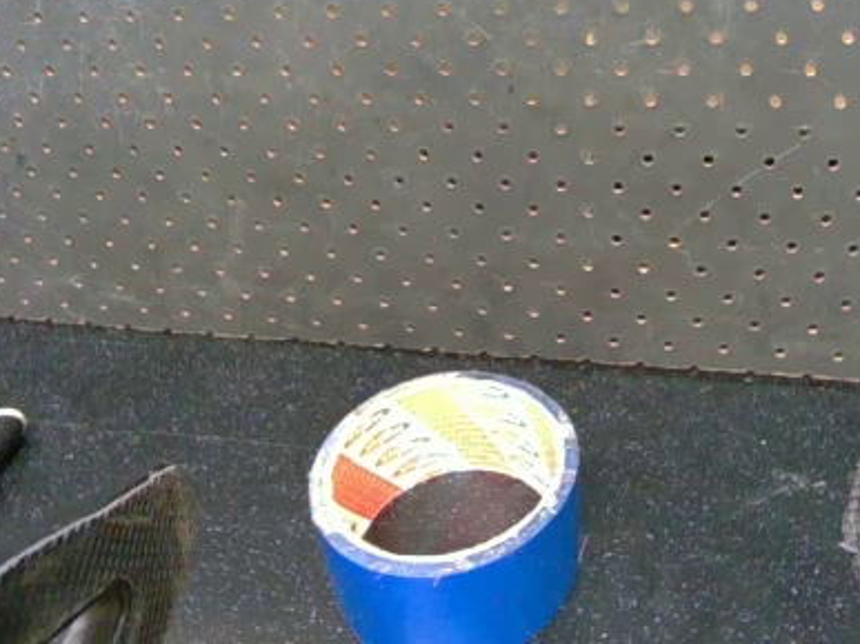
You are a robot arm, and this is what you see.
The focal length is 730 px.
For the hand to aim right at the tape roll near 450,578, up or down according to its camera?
down

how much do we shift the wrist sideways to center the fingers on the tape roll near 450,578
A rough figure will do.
21 mm left

